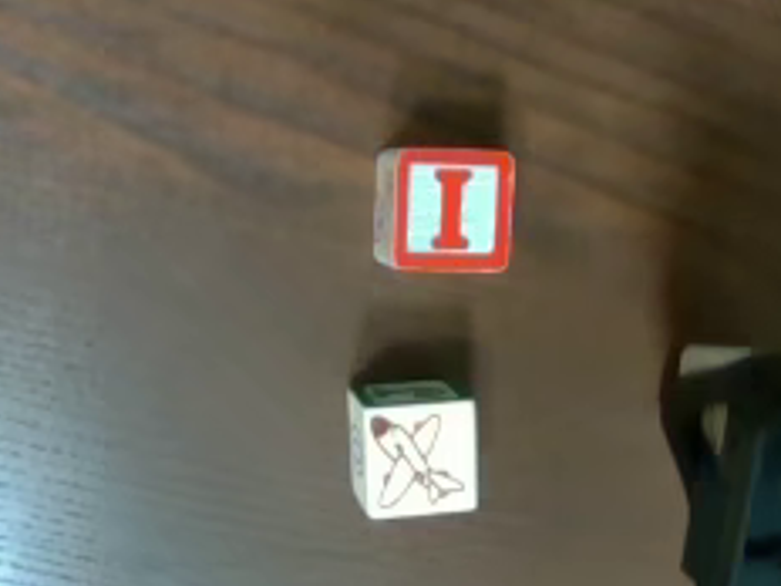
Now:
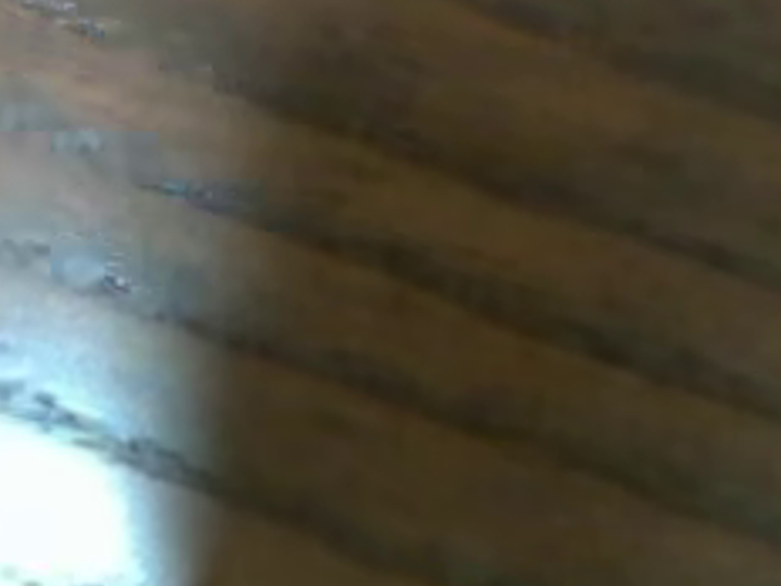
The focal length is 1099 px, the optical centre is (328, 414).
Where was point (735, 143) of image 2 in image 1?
out of view
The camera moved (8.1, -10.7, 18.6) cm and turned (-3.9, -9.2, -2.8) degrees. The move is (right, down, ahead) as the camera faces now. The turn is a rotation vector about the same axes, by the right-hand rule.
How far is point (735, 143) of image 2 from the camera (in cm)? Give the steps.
Match in image 1: out of view, so can't triangulate
Estimated depth ~ 8.6 cm
